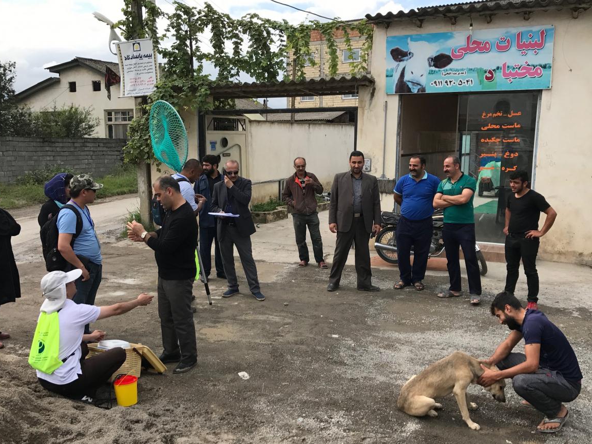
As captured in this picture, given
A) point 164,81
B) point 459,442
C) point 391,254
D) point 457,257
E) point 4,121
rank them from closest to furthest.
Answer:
point 459,442, point 457,257, point 391,254, point 164,81, point 4,121

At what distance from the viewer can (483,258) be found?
7.76 metres

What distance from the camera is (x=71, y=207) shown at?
4.54 metres

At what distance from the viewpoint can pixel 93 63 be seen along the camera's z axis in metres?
29.8

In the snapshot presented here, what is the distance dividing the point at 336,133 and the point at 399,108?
34.8 feet

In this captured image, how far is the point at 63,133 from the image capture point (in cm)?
2336

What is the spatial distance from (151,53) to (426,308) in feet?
25.6

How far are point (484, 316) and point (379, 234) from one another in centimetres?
290

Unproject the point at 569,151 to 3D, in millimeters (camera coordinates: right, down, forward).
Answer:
(4359, -1129, 8253)

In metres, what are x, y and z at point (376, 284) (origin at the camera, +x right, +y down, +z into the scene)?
(1.16, 0.90, 7.46)

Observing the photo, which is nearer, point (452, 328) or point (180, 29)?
point (452, 328)

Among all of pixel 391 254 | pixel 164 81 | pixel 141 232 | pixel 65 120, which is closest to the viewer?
pixel 141 232

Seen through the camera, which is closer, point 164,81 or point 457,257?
point 457,257

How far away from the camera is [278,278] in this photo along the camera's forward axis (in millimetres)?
7743

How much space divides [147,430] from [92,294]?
190cm

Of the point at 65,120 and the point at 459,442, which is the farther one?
the point at 65,120

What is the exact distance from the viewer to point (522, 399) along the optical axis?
13.3ft

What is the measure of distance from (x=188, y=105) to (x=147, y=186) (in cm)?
200

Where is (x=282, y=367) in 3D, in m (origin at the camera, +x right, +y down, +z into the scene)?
(-0.12, 1.32, 4.64)

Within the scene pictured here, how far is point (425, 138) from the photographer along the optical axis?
39.3 ft

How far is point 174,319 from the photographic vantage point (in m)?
4.46

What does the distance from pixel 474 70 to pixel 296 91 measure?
3.35m

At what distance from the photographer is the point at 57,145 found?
67.2 feet
